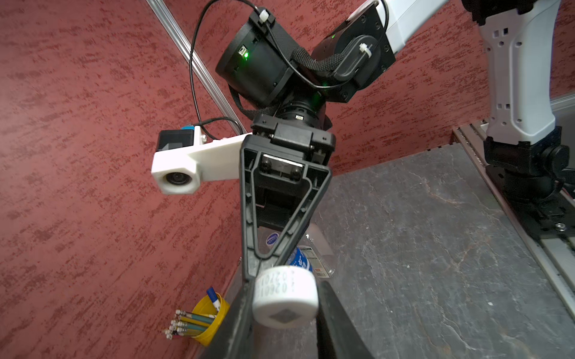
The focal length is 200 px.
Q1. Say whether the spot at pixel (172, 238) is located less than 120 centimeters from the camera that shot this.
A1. yes

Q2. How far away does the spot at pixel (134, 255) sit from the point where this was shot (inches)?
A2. I'd say 20 inches.

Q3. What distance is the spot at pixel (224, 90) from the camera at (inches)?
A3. 34 inches.

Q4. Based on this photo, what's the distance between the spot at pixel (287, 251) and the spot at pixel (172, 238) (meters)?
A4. 0.58 meters

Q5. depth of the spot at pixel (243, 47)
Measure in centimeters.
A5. 18 centimeters or so.

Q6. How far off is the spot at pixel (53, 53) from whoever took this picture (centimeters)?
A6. Around 46 centimeters.

